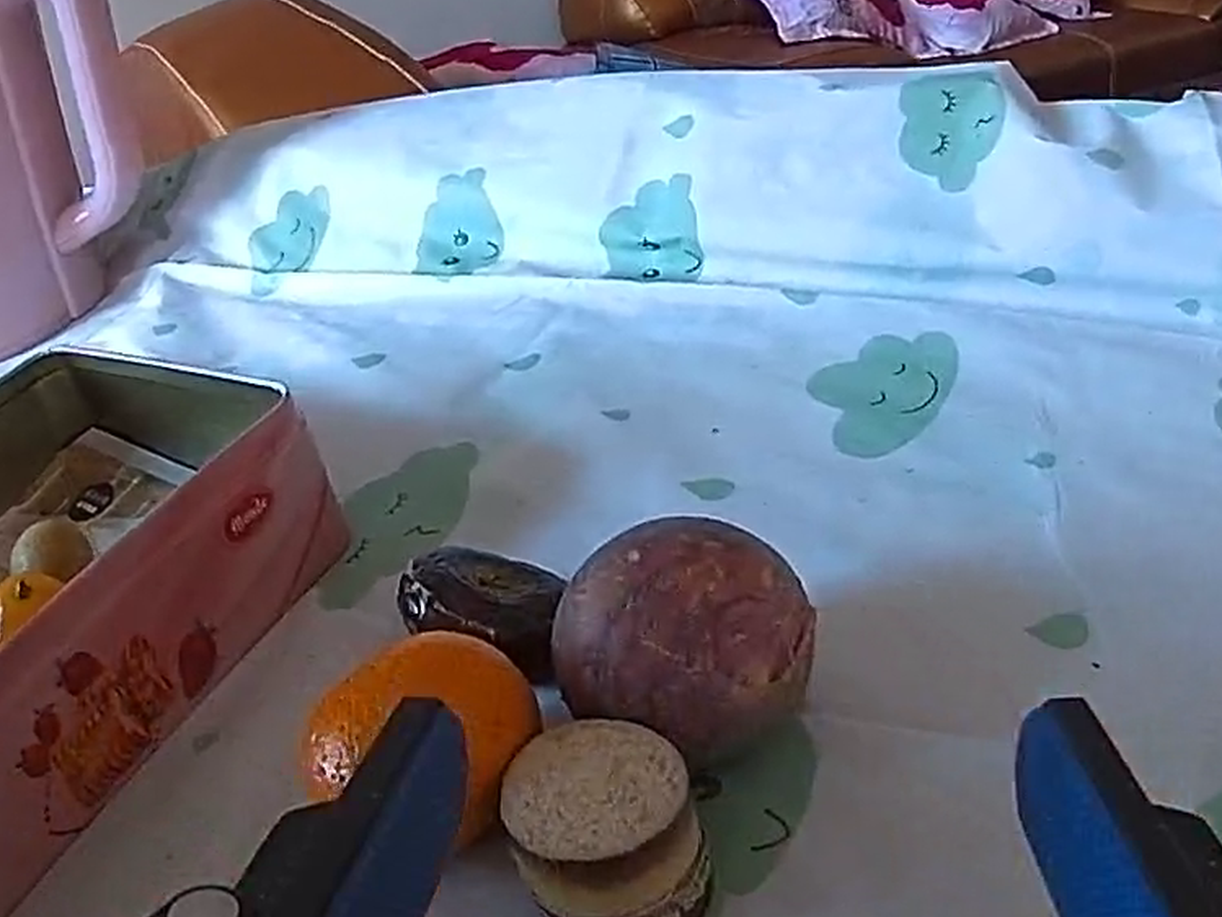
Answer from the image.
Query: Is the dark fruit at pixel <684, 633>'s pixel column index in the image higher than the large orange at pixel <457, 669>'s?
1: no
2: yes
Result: 2
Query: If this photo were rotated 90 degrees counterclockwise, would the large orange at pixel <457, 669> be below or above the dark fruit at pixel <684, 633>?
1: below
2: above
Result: 1
